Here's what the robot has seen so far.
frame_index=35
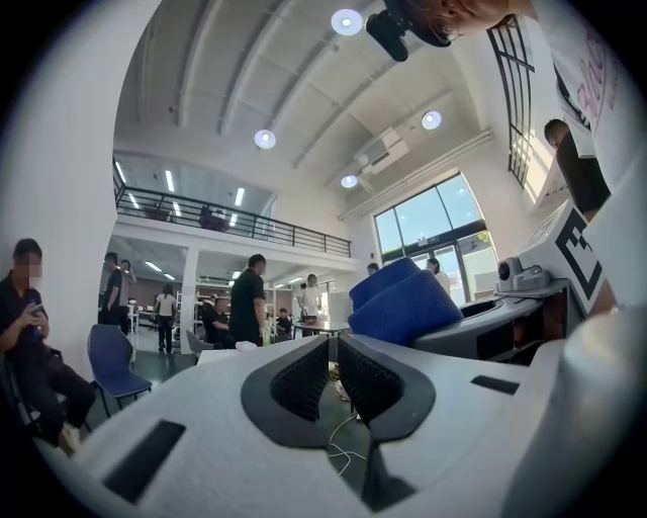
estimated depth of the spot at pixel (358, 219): 6.4 m
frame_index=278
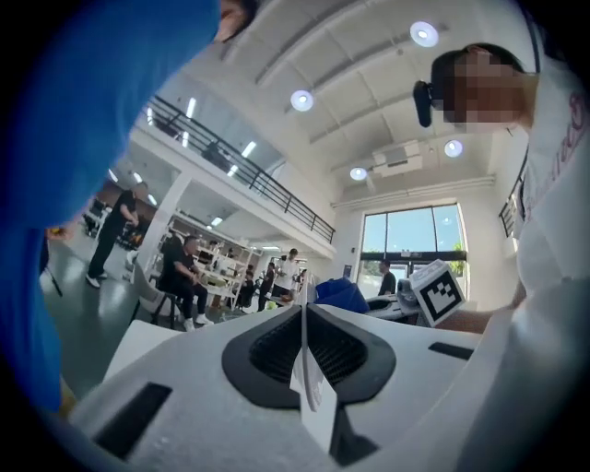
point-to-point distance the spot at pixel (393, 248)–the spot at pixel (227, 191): 5.3 m
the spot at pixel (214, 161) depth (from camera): 3.0 m
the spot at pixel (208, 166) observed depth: 2.5 m
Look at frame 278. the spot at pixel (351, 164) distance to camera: 5.1 m
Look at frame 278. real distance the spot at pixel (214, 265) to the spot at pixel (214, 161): 2.6 m
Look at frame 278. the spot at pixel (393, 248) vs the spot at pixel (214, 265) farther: the spot at pixel (393, 248)
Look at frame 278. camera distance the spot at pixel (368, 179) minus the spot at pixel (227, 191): 1.8 m
